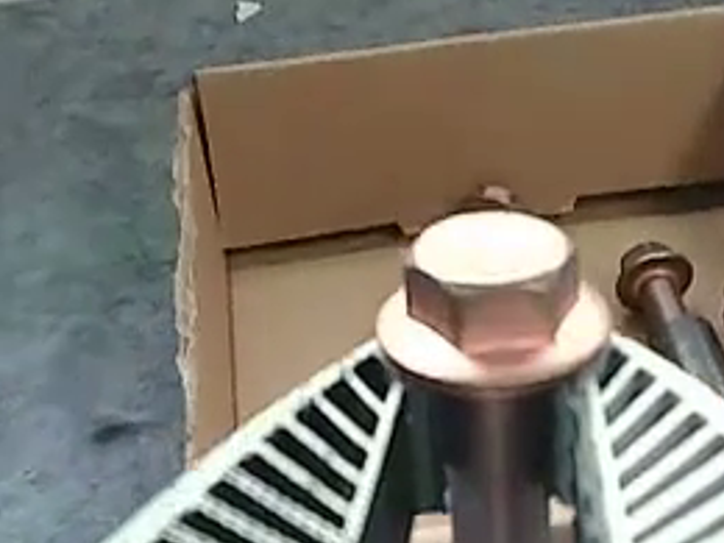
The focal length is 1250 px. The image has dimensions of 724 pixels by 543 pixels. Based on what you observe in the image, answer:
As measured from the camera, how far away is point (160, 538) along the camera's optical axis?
0.10 m

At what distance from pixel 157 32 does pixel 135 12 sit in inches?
0.61

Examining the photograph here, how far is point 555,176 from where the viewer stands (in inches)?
13.62

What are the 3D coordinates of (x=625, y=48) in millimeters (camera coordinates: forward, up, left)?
(332, 60, -71)

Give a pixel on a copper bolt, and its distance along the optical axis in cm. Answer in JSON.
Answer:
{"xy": [494, 435], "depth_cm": 10.8}

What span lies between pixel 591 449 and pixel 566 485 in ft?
0.04

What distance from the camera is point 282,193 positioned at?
342mm

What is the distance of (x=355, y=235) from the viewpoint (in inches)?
13.99

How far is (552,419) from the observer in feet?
0.36

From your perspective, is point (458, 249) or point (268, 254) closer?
point (458, 249)

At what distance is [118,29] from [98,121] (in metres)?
0.05

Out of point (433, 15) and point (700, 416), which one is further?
point (433, 15)

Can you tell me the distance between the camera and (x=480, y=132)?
339 millimetres

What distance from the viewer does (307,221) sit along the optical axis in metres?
0.35

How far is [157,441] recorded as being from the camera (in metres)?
0.32

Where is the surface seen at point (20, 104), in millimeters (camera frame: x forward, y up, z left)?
(416, 54, 108)

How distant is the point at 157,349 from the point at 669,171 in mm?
147

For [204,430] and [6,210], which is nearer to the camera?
[204,430]
